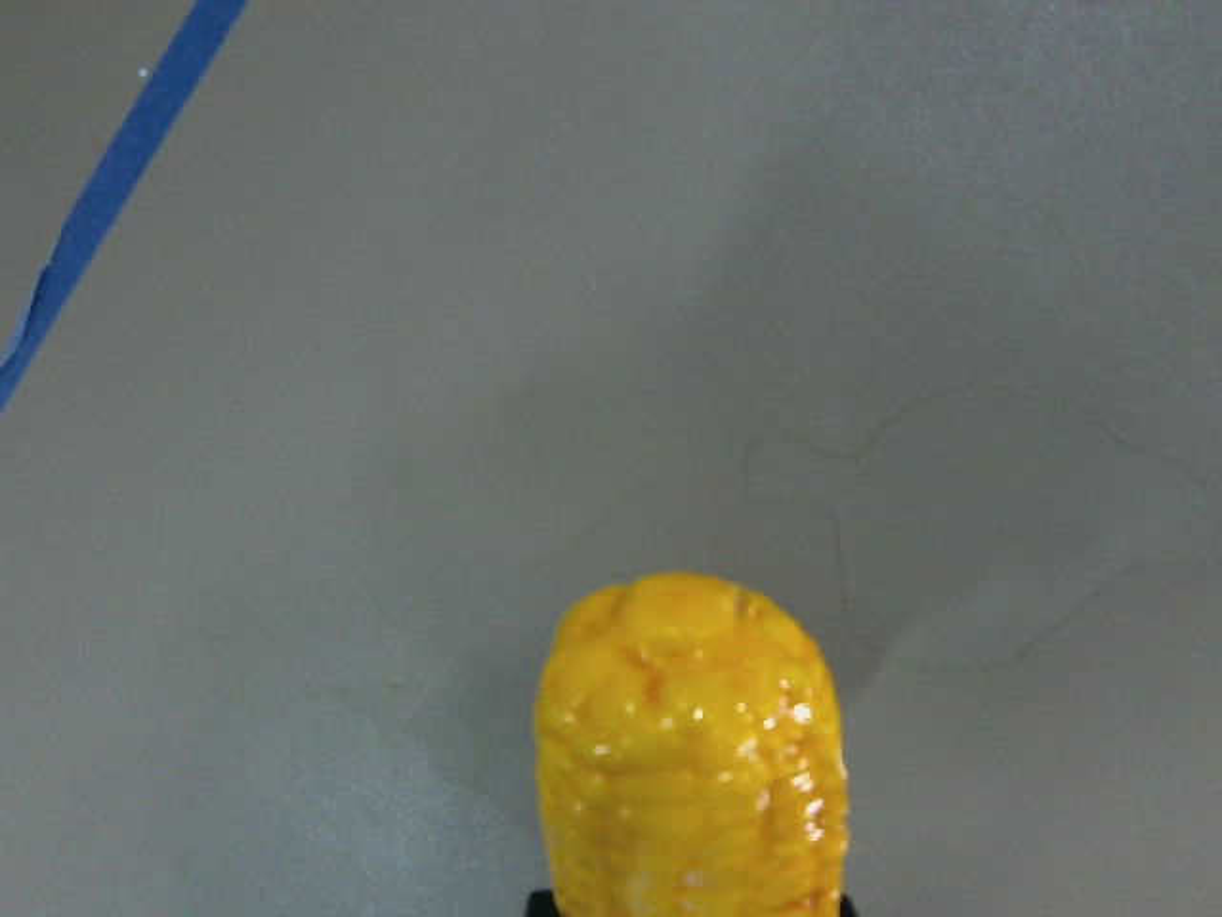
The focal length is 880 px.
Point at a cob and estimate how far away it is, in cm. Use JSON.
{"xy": [694, 763], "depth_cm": 12.6}
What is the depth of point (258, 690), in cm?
22.1
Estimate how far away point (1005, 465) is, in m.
0.193
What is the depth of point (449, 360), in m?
0.202
